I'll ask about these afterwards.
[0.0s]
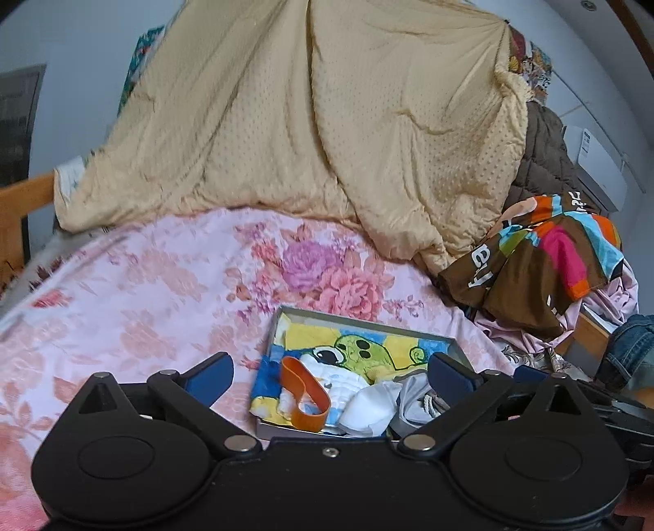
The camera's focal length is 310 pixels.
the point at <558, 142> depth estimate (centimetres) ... 68
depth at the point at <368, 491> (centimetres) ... 5
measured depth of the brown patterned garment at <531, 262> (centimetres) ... 58
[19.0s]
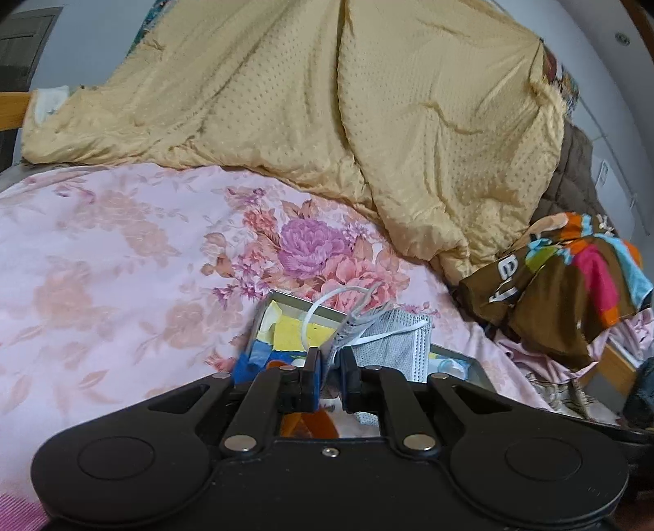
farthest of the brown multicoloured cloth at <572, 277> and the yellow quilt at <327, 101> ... yellow quilt
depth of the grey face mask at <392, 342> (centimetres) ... 15
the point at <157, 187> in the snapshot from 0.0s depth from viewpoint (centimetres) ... 58
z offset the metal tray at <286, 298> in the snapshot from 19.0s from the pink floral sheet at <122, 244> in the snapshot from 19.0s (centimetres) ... 14
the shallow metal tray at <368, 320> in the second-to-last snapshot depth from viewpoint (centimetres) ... 60
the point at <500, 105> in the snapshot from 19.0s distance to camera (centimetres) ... 71
